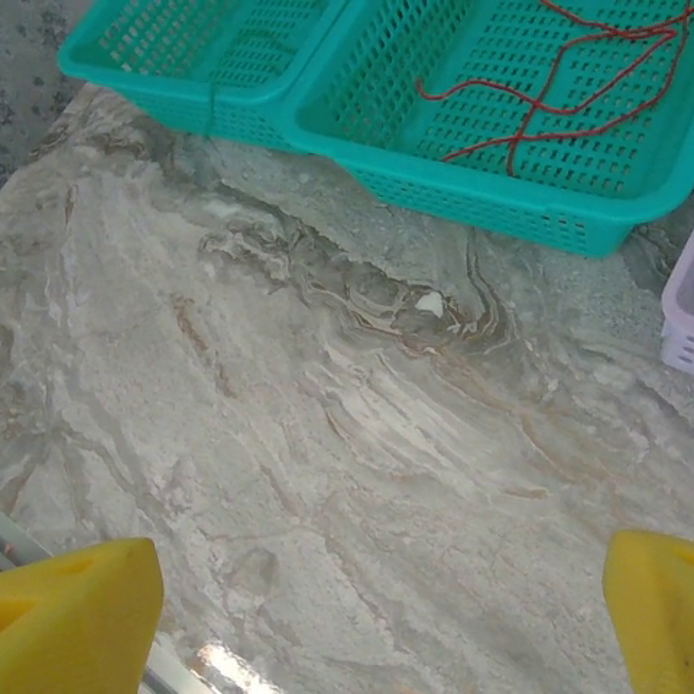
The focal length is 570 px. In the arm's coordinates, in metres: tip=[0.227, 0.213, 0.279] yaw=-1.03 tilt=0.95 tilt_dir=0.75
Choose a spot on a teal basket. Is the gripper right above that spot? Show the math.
Teal basket: pixel (579, 194)
Where the gripper would land: (513, 612)
Error right in the image ≈ 0.067 m
Error up in the image ≈ 0.194 m
Image right, in the arm's axes = (cos(yaw), sin(yaw)) = (cos(-1.03), sin(-1.03)) = (0.515, -0.857)
Image up, in the arm's axes = (-sin(yaw), cos(yaw)) = (0.857, 0.515)
Move = error right * image right + error up * image up = 0.067 * (0.515, -0.857) + 0.194 * (0.857, 0.515) = (0.201, 0.042) m
New position = tip + move = (0.227, 0.213) + (0.201, 0.042) = (0.428, 0.255) m
Distance to move = sqrt(0.201^2 + 0.042^2) = 0.205 m
Lined up (within 0.02 m)? 0.205 >= 0.02, so no
